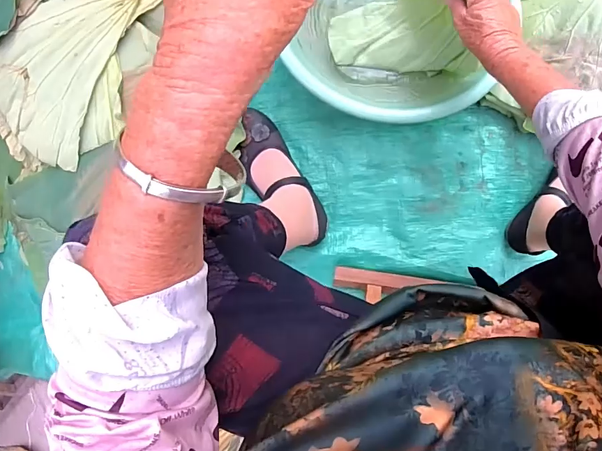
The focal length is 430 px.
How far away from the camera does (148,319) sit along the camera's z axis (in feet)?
0.632

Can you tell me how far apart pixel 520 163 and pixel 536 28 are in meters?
0.229

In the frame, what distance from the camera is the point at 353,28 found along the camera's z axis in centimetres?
56.8

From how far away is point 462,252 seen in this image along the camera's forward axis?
0.656 m

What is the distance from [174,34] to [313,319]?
27.5 cm

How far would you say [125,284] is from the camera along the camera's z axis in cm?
19.1

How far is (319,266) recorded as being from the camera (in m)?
0.676

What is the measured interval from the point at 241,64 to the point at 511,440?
0.738ft

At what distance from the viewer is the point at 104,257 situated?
18.8 cm

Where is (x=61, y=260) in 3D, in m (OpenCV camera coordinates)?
(-0.123, 0.014, 0.193)

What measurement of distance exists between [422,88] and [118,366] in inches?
21.31

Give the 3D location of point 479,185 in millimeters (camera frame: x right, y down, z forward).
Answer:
(282, -69, 643)

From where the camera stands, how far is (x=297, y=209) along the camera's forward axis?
1.923 ft

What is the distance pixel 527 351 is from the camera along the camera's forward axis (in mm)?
219

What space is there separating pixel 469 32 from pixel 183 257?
13.95 inches

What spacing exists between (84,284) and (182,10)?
0.425 ft

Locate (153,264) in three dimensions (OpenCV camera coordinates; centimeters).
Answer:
(-6.9, 1.7, 19.1)

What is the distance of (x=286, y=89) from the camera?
0.639m
